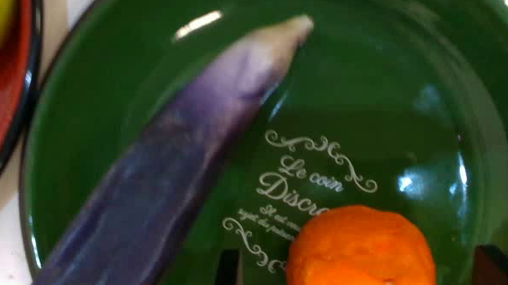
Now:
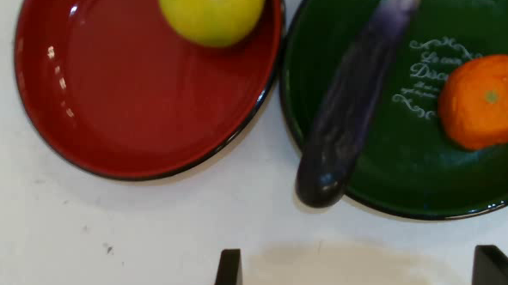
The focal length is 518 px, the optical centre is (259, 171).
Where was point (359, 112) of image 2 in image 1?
out of view
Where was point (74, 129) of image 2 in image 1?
out of view
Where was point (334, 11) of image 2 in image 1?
[143, 52]
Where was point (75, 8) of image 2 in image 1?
out of view
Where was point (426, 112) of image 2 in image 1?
[270, 261]
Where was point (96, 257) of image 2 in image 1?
out of view
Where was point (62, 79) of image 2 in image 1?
out of view
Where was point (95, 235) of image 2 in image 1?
out of view
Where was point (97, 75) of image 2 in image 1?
out of view
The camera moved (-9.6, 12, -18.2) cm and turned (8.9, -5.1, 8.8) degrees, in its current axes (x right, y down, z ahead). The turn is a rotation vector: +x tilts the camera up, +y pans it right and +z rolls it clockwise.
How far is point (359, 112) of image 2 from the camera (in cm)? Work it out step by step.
Same point in image 1: out of view, so can't triangulate
Depth by eye ~ 36.2 cm
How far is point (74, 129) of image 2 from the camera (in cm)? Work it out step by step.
Same point in image 1: out of view, so can't triangulate
Depth by eye ~ 47.3 cm
